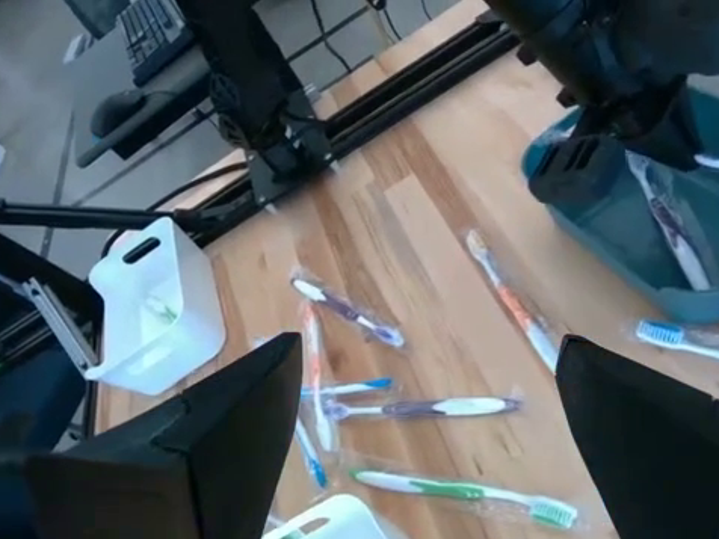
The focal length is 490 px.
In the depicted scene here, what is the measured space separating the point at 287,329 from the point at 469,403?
23.0 cm

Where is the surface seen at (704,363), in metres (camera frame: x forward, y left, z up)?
(0.342, -0.252, -0.068)

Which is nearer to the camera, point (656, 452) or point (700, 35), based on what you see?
point (656, 452)

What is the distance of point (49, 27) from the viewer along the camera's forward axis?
16.423 ft

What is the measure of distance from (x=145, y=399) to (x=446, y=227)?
41.1cm

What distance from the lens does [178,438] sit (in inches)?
2.45

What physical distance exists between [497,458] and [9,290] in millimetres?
1463

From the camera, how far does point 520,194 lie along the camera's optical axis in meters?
0.50

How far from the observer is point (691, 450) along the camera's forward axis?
2.52 inches

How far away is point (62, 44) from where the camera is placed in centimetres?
461.4

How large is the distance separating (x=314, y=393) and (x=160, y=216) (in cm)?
34.9

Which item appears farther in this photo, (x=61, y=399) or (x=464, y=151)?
(x=61, y=399)

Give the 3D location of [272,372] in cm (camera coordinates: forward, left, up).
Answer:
(8.6, 1.5, -1.8)

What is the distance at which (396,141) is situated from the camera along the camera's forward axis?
0.64m

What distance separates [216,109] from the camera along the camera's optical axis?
60.1cm

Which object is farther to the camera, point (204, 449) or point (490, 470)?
point (490, 470)

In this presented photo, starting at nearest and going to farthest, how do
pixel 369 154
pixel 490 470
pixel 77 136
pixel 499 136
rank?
pixel 490 470 → pixel 499 136 → pixel 369 154 → pixel 77 136

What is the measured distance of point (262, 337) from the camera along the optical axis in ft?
1.86

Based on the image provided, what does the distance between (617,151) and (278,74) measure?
0.42 metres

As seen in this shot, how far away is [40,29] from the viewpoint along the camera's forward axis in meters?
5.09

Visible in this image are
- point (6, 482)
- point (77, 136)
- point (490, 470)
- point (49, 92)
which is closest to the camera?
point (6, 482)

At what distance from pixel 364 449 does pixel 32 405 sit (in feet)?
3.78

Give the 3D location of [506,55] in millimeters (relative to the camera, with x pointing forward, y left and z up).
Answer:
(634, -194, 282)
